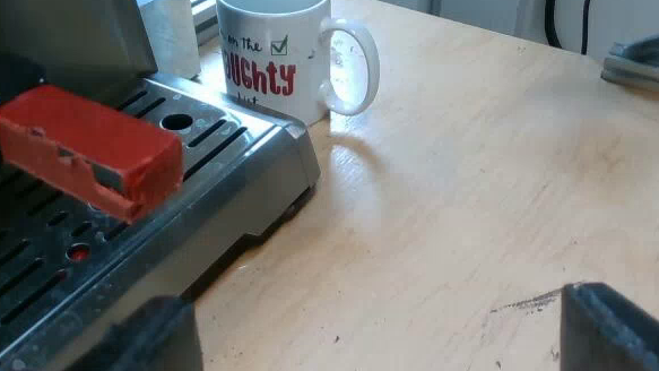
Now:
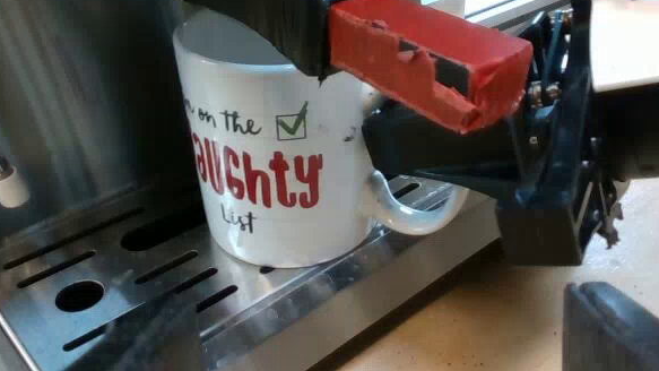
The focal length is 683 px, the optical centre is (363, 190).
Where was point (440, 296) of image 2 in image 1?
[197, 297]
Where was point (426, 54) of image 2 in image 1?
[82, 161]
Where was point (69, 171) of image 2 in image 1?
out of view
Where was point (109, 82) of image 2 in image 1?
out of view
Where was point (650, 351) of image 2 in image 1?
on the gripper
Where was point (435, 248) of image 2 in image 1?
[181, 258]
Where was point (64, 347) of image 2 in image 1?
out of view
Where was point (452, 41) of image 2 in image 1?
[107, 143]
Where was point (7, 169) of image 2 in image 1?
out of view
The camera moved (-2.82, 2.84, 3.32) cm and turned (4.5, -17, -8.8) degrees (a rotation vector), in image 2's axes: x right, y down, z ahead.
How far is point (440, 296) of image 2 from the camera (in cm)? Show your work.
Same point in image 1: (197, 297)
Lens distortion: small
Corrected for the turn = (197, 297) rotated by (-4.5, 17, 8.8) degrees = (383, 338)
Disparity in x = 383 - 440 = -57 px
Pixels from centre = 383 - 363 = 20 px
Depth = (focal length * move right - pixels from centre * move ahead) / disparity = (683 * (-2.82) - 20 * 3.32) / (-57) = (-1926.06 - 66.4) / (-57) = -1992.46 / (-57) = 35.0 cm
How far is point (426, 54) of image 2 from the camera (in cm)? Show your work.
Same point in image 1: (82, 161)
Lens distortion: small
Corrected for the turn = (82, 161) rotated by (-4.5, 17, 8.8) degrees = (302, 190)
Disparity in y = 190 - 54 = 136 px
Pixels from centre = 190 - 190 = 0 px
Depth = (focal length * move down - pixels from centre * move ahead) / disparity = (683 * 2.84 - 0 * 3.32) / 136 = (1939.72 - 0) / 136 = 1939.72 / 136 = 14.3 cm
